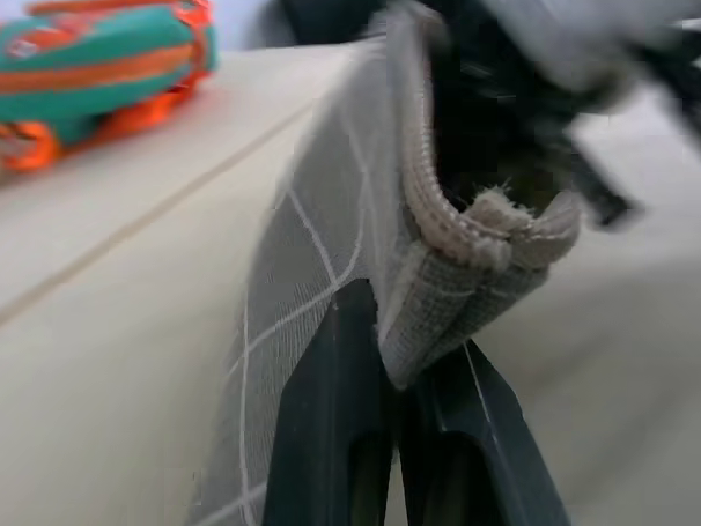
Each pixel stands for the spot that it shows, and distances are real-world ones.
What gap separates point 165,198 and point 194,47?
0.223 m

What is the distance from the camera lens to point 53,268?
25.4 centimetres

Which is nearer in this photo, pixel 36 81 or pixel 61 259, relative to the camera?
pixel 61 259

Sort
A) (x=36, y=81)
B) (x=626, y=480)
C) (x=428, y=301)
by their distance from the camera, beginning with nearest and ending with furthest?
(x=428, y=301) → (x=626, y=480) → (x=36, y=81)

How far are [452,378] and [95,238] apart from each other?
0.274 metres

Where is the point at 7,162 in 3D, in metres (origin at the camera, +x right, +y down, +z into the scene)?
(-0.292, -0.086, 0.382)

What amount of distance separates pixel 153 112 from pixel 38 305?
294 millimetres

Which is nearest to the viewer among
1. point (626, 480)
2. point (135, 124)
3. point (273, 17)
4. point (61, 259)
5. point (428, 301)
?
point (428, 301)

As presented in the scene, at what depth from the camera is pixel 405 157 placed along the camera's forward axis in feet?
0.202

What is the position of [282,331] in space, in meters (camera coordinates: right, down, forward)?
(-0.018, 0.018, 0.119)

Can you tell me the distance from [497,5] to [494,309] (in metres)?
0.090

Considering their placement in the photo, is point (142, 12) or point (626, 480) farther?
point (142, 12)

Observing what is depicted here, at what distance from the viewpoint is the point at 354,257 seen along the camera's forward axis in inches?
4.02

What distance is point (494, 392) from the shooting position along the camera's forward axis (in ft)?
0.208

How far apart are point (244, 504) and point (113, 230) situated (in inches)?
9.34

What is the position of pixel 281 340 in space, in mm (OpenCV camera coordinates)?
(-18, 20, 117)

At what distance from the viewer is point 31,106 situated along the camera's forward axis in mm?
368

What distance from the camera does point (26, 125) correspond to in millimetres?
373

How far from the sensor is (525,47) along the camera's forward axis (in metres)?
0.117

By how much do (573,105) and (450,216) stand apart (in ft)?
0.317

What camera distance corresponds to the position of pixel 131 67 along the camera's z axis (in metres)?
0.391

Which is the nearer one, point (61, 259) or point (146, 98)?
point (61, 259)

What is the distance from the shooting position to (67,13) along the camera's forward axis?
470 millimetres
